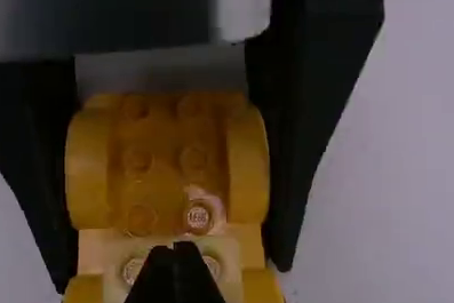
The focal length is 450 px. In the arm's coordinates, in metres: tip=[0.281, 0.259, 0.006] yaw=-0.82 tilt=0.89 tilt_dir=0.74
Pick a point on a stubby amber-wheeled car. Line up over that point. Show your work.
Stubby amber-wheeled car: at (166, 186)
Spot straight below the gripper: (175, 283)
Gap right in the picture ≈ -0.002 m
Gap up in the picture ≈ 0.021 m
Picture right, in the arm's axes = (cos(yaw), sin(yaw)) = (cos(-0.82), sin(-0.82)) = (0.682, -0.731)
Picture up, in the arm's axes = (-sin(yaw), cos(yaw)) = (0.731, 0.682)
Move = gap right * picture right + gap up * picture up = -0.002 * (0.682, -0.731) + 0.021 * (0.731, 0.682) = (0.014, 0.016) m
Target = tip + move = (0.281, 0.259) + (0.014, 0.016) = (0.295, 0.275) m
Distance to move = sqrt(0.014^2 + 0.016^2) = 0.021 m
Lined up to begin with (within 0.02 m)? 0.021 >= 0.02, so no
